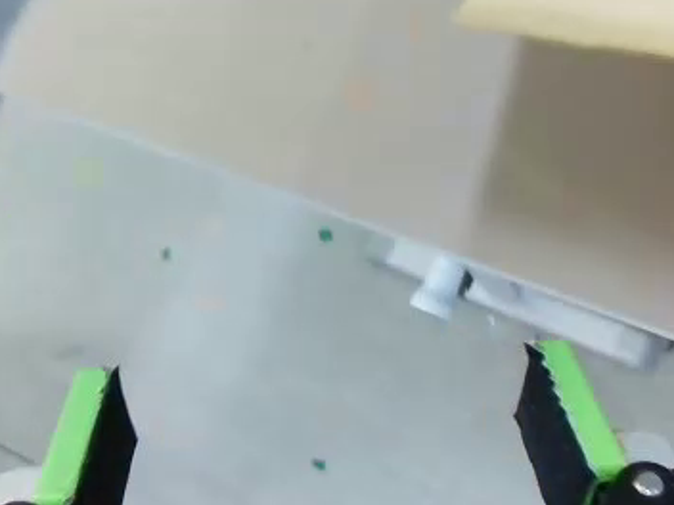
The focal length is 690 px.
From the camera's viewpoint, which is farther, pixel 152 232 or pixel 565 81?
pixel 152 232

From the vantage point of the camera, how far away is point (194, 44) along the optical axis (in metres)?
0.380

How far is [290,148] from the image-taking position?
0.344 metres

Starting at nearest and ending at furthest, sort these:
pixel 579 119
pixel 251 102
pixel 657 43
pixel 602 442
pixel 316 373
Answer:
1. pixel 602 442
2. pixel 657 43
3. pixel 579 119
4. pixel 251 102
5. pixel 316 373

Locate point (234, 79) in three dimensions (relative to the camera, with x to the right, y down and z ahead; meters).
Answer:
(-0.055, -0.094, 0.365)

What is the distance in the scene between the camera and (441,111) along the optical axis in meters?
0.324

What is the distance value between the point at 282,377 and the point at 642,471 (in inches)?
40.29

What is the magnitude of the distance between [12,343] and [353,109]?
1191 mm

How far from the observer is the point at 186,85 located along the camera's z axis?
0.375m

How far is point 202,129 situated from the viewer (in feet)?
1.194

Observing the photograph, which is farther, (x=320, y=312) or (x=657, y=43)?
(x=320, y=312)

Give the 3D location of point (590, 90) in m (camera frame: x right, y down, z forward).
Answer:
(0.119, -0.073, 0.303)

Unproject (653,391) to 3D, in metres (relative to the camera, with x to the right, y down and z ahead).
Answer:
(0.442, 0.198, 0.891)

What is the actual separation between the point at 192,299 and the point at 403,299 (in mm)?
371

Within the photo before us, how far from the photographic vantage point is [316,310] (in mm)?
1105

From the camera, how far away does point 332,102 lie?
34.3 cm

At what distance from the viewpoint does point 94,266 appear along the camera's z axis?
1264mm

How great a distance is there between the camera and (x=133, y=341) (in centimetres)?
120.1

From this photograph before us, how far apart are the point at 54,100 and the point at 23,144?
3.692 feet

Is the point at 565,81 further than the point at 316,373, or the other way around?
the point at 316,373

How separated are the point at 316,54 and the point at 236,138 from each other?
61 millimetres

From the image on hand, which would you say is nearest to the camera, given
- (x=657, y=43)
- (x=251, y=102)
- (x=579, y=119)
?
(x=657, y=43)

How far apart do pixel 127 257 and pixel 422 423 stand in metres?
0.615
